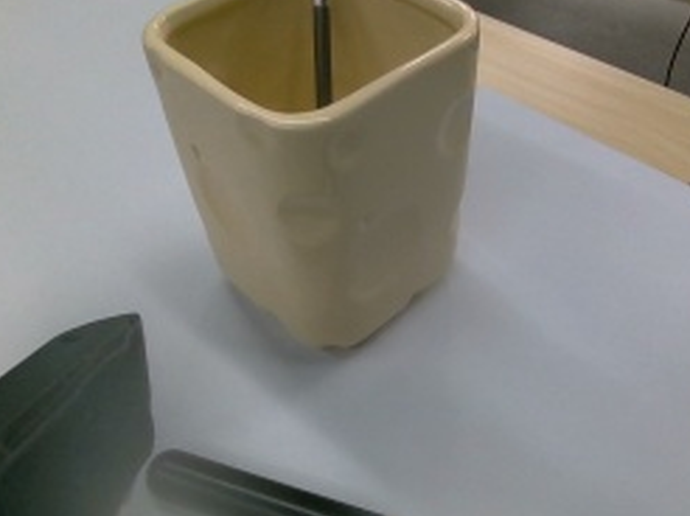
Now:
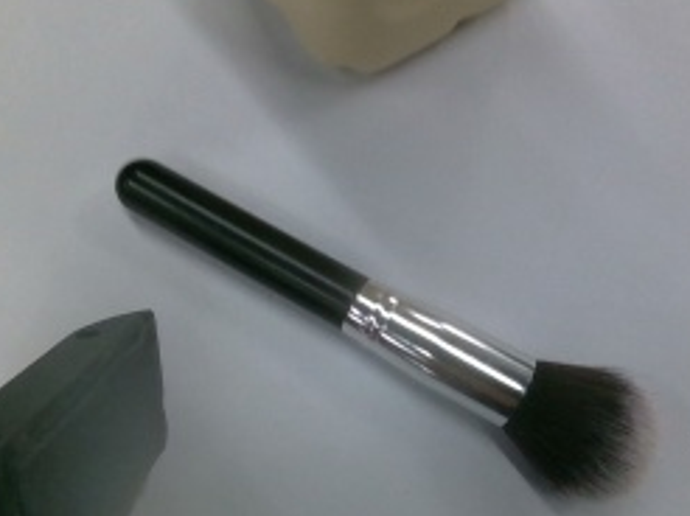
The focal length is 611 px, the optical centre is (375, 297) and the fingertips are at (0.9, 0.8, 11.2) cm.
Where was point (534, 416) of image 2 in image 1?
out of view
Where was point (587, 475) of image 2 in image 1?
out of view
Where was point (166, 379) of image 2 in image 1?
out of view
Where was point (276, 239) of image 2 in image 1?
[295, 497]
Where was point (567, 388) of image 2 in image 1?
out of view
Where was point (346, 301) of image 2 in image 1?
out of view
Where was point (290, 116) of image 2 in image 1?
[288, 393]
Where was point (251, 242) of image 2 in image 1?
[272, 503]
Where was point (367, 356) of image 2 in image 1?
out of view
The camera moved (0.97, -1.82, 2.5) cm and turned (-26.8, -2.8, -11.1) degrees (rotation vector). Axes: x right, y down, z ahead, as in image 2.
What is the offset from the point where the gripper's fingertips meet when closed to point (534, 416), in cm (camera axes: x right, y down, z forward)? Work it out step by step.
Match in image 1: out of view, so can't triangulate
Estimated depth ~ 15.4 cm
Right of the camera = (x - centre x) * depth / focal length = (534 - 375) * 15.4 / 611 = 4.0 cm
Down from the camera = (y - centre y) * depth / focal length = (416 - 297) * 15.4 / 611 = 3.0 cm
From the fingertips = (right, down, depth) - fingertips = (4.0, 3.0, 15.4) - (0.9, 0.8, 11.2) = (3.1, 2.2, 4.2) cm
If I closed now, would that point be between the fingertips? no
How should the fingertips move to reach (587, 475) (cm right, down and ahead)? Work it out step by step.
Match in image 1: out of view, so can't triangulate
Estimated depth ~ 15.1 cm
Right of the camera = (x - centre x) * depth / focal length = (587 - 375) * 15.1 / 611 = 5.2 cm
Down from the camera = (y - centre y) * depth / focal length = (475 - 297) * 15.1 / 611 = 4.4 cm
From the fingertips = (right, down, depth) - fingertips = (5.2, 4.4, 15.1) - (0.9, 0.8, 11.2) = (4.3, 3.6, 3.9) cm
If I closed now, would that point be between the fingertips? no
